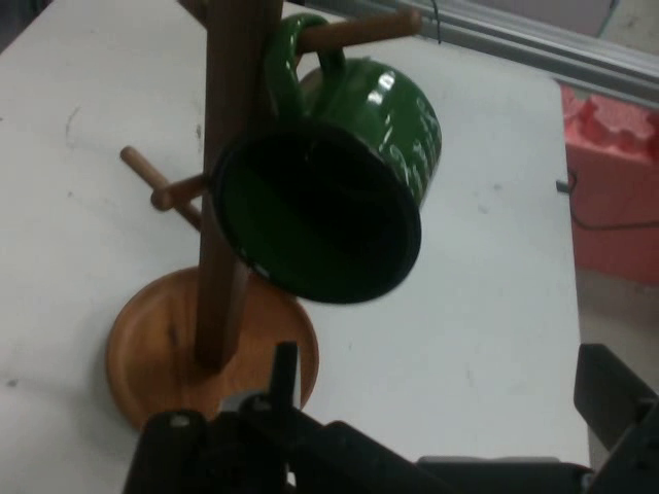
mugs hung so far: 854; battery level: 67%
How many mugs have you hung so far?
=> 854 mugs
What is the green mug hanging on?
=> A wooden peg of the stand
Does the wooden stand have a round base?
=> Yes, the stand has a round wooden base.
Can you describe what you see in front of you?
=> A wooden mug stand with a round base is on a white tabletop, and a shiny green mug with a dark rim hangs from one of its pegs. Dark gripper parts are visible along the bottom of the view. Beyond the table's right edge there is something red and a thin dark cable, and a metal rail runs along the top right.
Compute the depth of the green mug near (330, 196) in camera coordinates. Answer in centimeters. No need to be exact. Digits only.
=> 33
